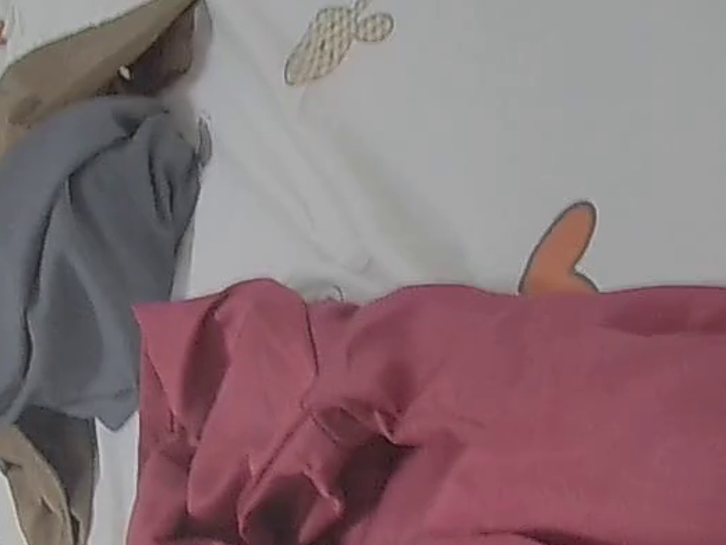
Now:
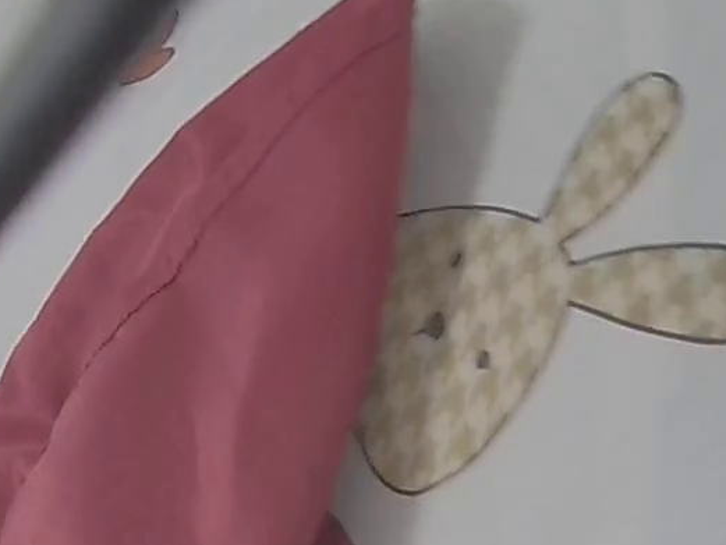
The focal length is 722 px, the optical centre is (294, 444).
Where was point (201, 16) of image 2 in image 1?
out of view
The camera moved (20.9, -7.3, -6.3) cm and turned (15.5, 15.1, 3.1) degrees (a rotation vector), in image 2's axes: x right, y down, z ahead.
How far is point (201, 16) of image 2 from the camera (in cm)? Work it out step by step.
In image 1: out of view, so can't triangulate
Estimated depth ≈ 24.0 cm
